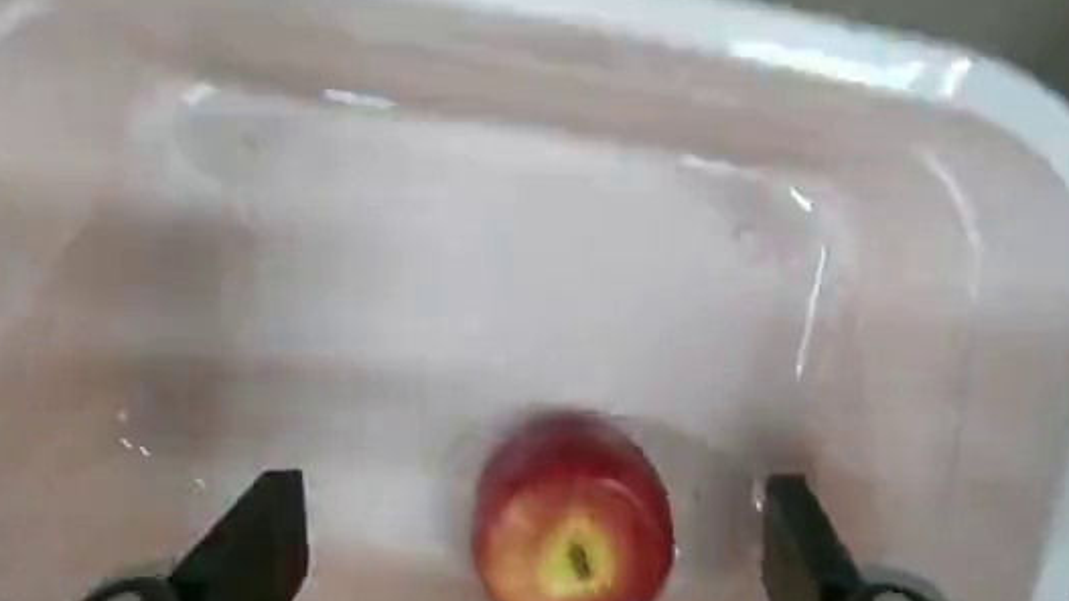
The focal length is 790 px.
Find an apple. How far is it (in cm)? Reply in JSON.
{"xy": [575, 549], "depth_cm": 26.1}
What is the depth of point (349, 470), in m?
0.322
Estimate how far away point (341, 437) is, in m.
0.321
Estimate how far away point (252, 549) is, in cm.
11.8
